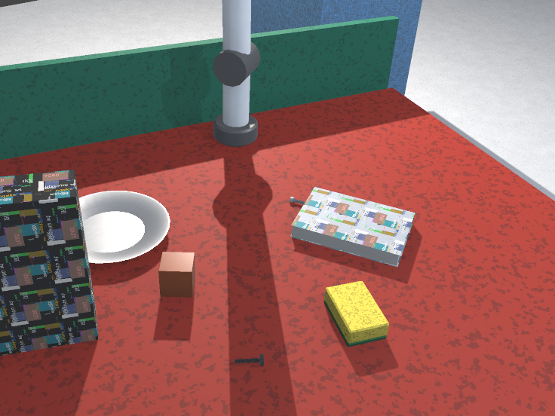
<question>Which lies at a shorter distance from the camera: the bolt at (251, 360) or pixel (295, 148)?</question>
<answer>The bolt at (251, 360)</answer>
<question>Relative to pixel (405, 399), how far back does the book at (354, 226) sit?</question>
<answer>232 mm</answer>
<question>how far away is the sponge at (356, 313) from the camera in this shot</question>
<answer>824 mm</answer>
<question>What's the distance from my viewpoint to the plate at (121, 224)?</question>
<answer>987 mm</answer>
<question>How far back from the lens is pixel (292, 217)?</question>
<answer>1034 mm</answer>
